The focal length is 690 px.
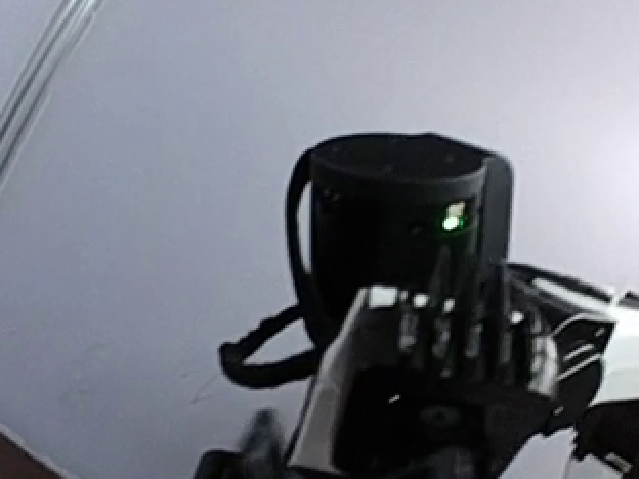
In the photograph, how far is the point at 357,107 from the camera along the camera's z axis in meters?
0.772

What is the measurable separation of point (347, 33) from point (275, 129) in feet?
0.461

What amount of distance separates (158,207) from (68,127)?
170 millimetres

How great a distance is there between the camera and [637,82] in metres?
0.717

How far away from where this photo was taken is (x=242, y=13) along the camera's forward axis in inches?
31.81

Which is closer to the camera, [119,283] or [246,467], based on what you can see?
[246,467]

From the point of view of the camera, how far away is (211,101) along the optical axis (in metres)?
0.804

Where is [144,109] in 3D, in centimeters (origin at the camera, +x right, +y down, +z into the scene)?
(-21.4, -16.0, 81.9)

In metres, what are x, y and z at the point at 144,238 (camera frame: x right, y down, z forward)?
(-0.208, -0.003, 0.803)

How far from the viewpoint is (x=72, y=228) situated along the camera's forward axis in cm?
82.2

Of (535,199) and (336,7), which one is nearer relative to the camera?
(535,199)

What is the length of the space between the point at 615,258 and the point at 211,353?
1.525 feet

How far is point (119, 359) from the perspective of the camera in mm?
796

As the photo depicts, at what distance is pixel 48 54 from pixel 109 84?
9.9 cm

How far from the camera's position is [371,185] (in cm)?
19.9

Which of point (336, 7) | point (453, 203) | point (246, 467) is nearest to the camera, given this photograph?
point (246, 467)

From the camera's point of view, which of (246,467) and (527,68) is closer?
(246,467)

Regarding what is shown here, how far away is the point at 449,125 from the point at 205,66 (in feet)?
0.976

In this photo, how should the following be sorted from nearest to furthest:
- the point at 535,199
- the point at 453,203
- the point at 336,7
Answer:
1. the point at 453,203
2. the point at 535,199
3. the point at 336,7

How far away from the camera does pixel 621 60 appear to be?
0.723 meters

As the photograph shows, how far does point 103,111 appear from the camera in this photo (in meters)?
0.829

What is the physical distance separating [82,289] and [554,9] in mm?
653

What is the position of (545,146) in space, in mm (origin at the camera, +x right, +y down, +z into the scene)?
(249, -105, 731)
